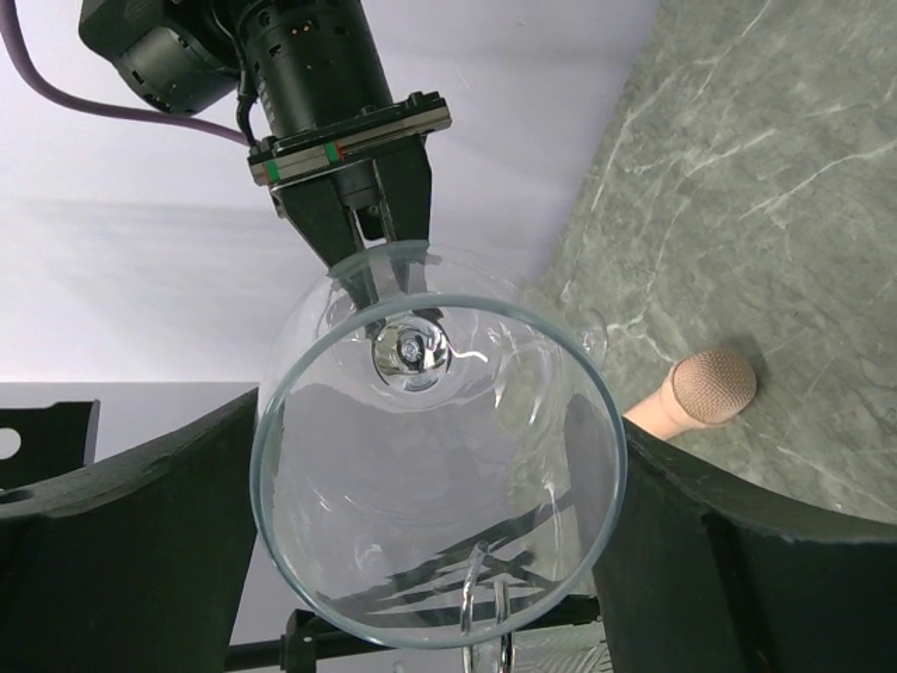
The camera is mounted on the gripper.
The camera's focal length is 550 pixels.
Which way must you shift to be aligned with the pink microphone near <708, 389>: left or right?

Right, as far as I can tell.

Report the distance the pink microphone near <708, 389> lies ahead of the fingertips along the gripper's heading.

About 4.4 in along the axis.

